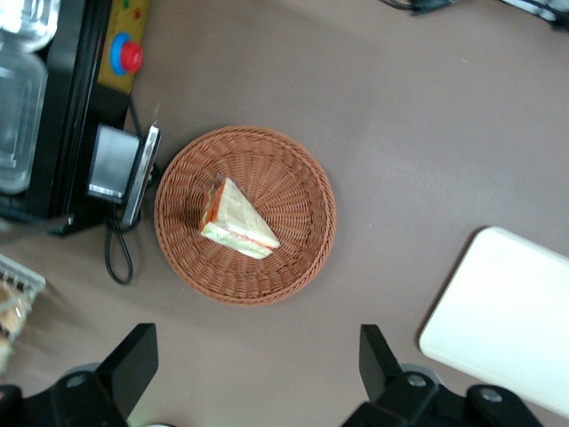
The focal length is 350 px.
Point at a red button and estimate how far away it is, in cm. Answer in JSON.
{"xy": [132, 56], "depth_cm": 49.7}
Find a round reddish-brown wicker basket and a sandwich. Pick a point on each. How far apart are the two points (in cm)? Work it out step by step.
Round reddish-brown wicker basket: at (293, 178), depth ~ 57.8 cm
Sandwich: at (236, 222), depth ~ 49.9 cm
Offset in the image plane ~ 11.2 cm
Depth offset = 57.8 - 49.9 = 7.9 cm
Straight-line distance = sqrt(offset in the image plane**2 + depth offset**2) = sqrt(11.2**2 + 7.9**2) = 13.7 cm
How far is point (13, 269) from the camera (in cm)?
61.3
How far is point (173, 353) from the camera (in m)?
0.66
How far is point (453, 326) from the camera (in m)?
0.63
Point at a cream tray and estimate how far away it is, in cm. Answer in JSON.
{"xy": [508, 310], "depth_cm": 62.7}
